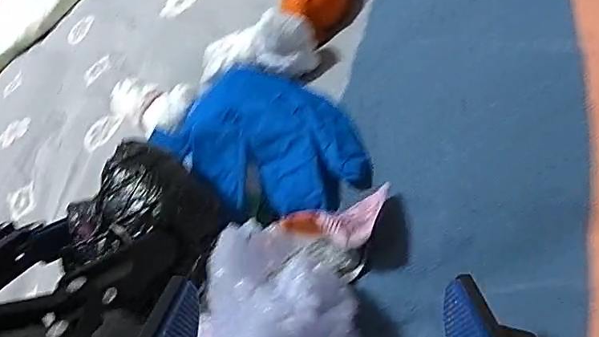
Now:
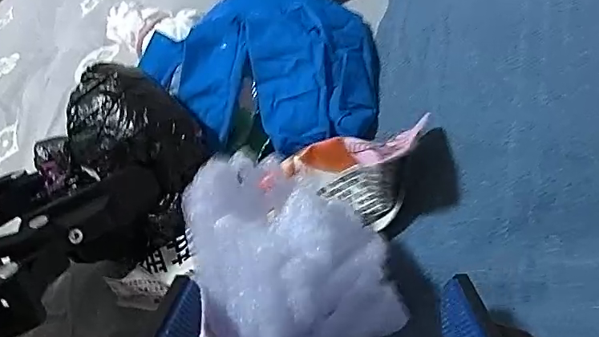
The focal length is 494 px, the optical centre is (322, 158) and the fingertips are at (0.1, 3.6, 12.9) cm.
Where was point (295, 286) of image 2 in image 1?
[287, 328]
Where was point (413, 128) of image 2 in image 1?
[370, 198]
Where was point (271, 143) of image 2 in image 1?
[277, 211]
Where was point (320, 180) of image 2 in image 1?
[294, 237]
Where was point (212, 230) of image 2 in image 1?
[226, 284]
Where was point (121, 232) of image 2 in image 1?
[148, 290]
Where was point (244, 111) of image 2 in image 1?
[252, 190]
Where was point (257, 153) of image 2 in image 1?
[262, 223]
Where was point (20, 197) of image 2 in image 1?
[40, 247]
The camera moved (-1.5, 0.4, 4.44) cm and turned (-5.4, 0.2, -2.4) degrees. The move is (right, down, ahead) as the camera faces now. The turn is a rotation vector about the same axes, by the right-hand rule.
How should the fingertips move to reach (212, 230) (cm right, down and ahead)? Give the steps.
In image 1: (226, 284)
Lens distortion: too large to triangulate
Depth ≈ 12.6 cm
Right of the camera = (x - centre x) * depth / focal length = (212 - 322) * 12.6 / 494 = -2.8 cm
Down from the camera = (y - centre y) * depth / focal length = (230 - 158) * 12.6 / 494 = 1.8 cm
Offset = (right, down, depth) - fingertips = (-2.8, 1.8, 12.6) - (0.1, 3.6, 12.9) = (-2.9, -1.8, -0.3) cm
Between the fingers? maybe
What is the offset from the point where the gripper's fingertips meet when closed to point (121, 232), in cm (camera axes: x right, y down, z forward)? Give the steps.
In image 1: (148, 290)
Lens distortion: too large to triangulate
Depth ≈ 17.4 cm
Right of the camera ≈ -7.6 cm
Down from the camera ≈ 2.8 cm
Offset = (right, down, depth) - fingertips = (-7.6, 2.8, 17.4) - (0.1, 3.6, 12.9) = (-7.7, -0.8, 4.5) cm
Between the fingers? no
